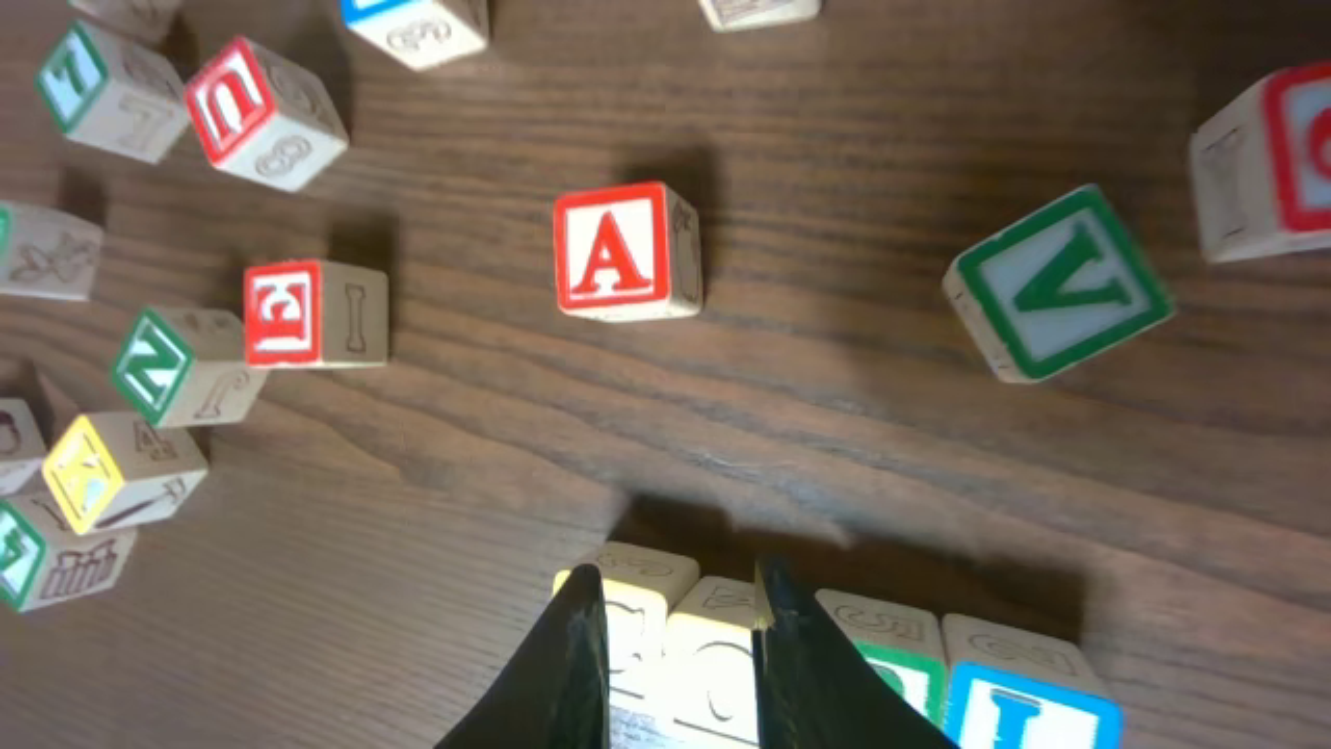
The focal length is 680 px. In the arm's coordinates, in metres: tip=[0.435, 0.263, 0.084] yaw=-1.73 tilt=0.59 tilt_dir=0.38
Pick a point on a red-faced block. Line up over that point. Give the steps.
Red-faced block: pixel (317, 300)
Going straight down, the gripper lands at: (768, 526)
Gap right in the image ~ -0.123 m
Gap up in the image ~ 0.060 m
Image right, in the arm's axes = (cos(yaw), sin(yaw)) = (cos(-1.73), sin(-1.73)) = (-0.159, -0.987)
Image up, in the arm's axes = (-sin(yaw), cos(yaw)) = (0.987, -0.159)
Move = gap right * image right + gap up * image up = -0.123 * (-0.159, -0.987) + 0.060 * (0.987, -0.159) = (0.079, 0.112) m
New position = tip + move = (0.435, 0.263) + (0.079, 0.112) = (0.514, 0.375) m
Length of the move = sqrt(0.079**2 + 0.112**2) = 0.137 m
Already lined up (within 0.02 m)? 0.137 >= 0.02, so no
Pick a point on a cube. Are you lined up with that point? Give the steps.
Cube: pixel (627, 227)
Going straight down, the gripper lands at: (768, 526)
Gap right in the image ~ -0.028 m
Gap up in the image ~ 0.073 m
Image right, in the arm's axes = (cos(yaw), sin(yaw)) = (cos(-1.73), sin(-1.73)) = (-0.159, -0.987)
Image up, in the arm's axes = (-sin(yaw), cos(yaw)) = (0.987, -0.159)
Move = gap right * image right + gap up * image up = -0.028 * (-0.159, -0.987) + 0.073 * (0.987, -0.159) = (0.077, 0.016) m
New position = tip + move = (0.435, 0.263) + (0.077, 0.016) = (0.512, 0.279) m
Length of the move = sqrt(0.077**2 + 0.016**2) = 0.079 m
Lined up (within 0.02 m)? 0.079 >= 0.02, so no
